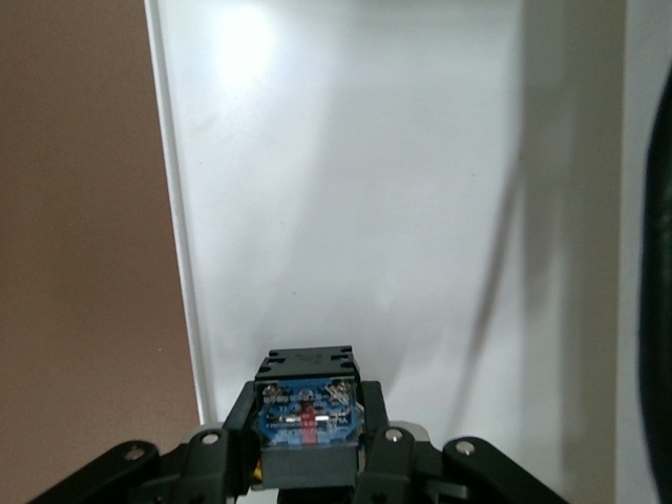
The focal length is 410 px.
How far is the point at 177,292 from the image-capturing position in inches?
9.44

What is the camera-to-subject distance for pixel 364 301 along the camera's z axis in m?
0.212

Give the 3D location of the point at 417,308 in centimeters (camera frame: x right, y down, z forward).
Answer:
(4.1, 2.9, 21.4)

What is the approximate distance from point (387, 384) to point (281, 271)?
0.084 meters

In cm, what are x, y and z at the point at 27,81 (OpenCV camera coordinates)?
(-16.5, -9.2, 21.4)

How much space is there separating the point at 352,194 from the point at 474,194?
0.062 meters

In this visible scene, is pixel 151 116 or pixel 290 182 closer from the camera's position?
pixel 290 182

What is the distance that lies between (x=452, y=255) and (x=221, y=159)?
0.126 m

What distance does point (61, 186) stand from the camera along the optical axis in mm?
224

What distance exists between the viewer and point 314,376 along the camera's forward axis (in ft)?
0.432

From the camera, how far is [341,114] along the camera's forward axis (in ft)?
0.647

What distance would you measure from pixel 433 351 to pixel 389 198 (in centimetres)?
8.5

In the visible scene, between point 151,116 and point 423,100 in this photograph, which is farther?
point 151,116

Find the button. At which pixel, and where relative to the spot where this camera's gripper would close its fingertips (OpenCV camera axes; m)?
(306, 419), offset (0.000, -0.007, -0.035)

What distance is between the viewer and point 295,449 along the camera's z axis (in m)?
0.128

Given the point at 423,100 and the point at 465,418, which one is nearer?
the point at 423,100

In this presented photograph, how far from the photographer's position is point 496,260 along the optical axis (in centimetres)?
21.2

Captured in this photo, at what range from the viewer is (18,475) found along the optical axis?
0.814 ft
